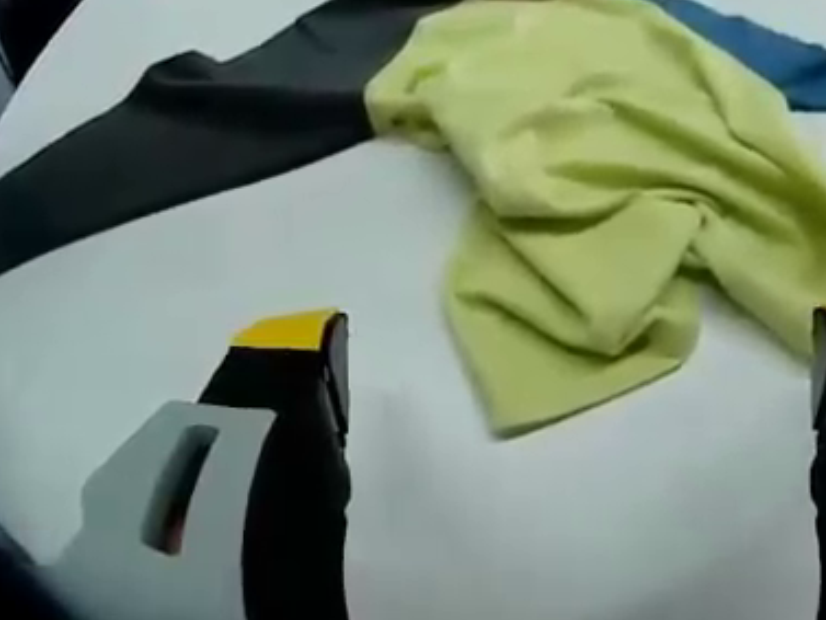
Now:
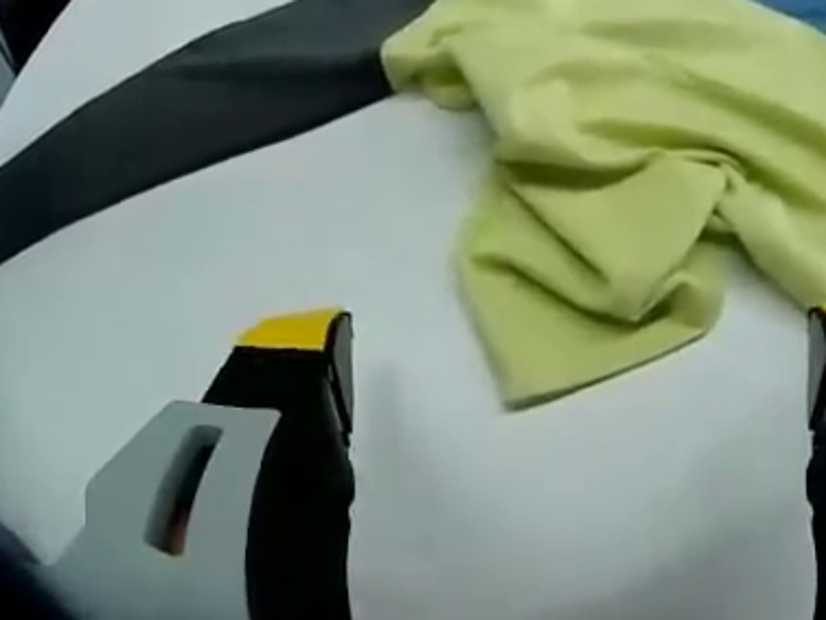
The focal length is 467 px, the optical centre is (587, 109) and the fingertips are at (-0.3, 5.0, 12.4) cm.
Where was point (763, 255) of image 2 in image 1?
[737, 288]
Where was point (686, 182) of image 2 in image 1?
[662, 221]
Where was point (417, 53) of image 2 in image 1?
[397, 99]
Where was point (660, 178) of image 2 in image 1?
[636, 218]
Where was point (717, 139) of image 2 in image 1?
[690, 178]
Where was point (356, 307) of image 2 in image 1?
[351, 311]
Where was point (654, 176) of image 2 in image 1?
[630, 216]
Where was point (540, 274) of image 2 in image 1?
[524, 312]
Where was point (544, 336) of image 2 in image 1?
[528, 370]
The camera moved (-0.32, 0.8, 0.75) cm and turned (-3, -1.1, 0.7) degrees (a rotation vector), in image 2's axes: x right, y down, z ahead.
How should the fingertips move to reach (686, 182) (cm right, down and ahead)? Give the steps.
Same point in image 1: (662, 221)
Lens distortion: too large to triangulate
Estimated depth ≈ 18.3 cm
Right of the camera = (x − centre x) × depth ÷ focal length = (686 − 587) × 18.3 ÷ 467 = 3.9 cm
Down from the camera = (y − centre y) × depth ÷ focal length = (182 − 109) × 18.3 ÷ 467 = 2.9 cm
From the fingertips = (right, down, depth) − fingertips = (3.9, 2.9, 18.3) − (-0.3, 5.0, 12.4) = (4.2, -2.1, 5.9) cm
Would closing now pinch that exact spot? no
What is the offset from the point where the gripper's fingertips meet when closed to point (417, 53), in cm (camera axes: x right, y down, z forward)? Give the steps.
Same point in image 1: (397, 99)
Lens distortion: too large to triangulate
Estimated depth ≈ 21.8 cm
Right of the camera ≈ -8.4 cm
Down from the camera ≈ -2.8 cm
From the fingertips = (right, down, depth) − fingertips = (-8.4, -2.8, 21.8) − (-0.3, 5.0, 12.4) = (-8.1, -7.8, 9.4) cm
Would closing now pinch that exact spot? no
